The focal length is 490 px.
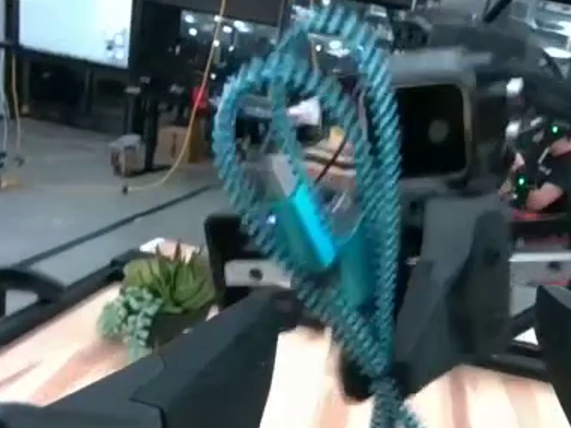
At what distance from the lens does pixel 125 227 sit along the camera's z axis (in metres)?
3.172

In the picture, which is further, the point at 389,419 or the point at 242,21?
the point at 242,21

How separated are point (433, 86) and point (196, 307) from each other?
424 mm

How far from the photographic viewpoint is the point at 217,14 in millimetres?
4157

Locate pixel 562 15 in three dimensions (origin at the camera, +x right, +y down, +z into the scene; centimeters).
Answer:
(232.3, -167.7, 379.7)

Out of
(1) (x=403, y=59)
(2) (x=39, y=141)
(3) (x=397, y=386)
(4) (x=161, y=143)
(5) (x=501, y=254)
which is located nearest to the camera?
(3) (x=397, y=386)

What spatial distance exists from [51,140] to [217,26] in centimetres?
204.9

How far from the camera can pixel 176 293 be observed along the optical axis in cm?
53.3

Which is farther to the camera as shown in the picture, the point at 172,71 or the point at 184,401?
the point at 172,71

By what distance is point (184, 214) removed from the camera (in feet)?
11.680

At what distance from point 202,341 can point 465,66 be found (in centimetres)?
14.5

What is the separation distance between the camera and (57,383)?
0.487 m

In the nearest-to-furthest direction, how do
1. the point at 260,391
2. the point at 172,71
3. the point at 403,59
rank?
the point at 260,391
the point at 403,59
the point at 172,71

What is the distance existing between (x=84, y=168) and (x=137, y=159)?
40.6cm

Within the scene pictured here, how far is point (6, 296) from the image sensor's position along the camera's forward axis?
61.2cm

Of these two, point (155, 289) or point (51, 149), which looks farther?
point (51, 149)

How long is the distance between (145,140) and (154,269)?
12.846 feet

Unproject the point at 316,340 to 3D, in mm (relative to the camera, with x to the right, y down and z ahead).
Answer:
(41, 163, 628)

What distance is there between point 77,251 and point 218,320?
284.9 cm

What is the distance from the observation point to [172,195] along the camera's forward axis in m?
3.936

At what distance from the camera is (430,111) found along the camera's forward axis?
0.603ft

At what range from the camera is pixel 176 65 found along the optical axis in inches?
157.79

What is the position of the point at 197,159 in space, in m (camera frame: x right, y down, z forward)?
(-0.773, -0.490, 4.613)
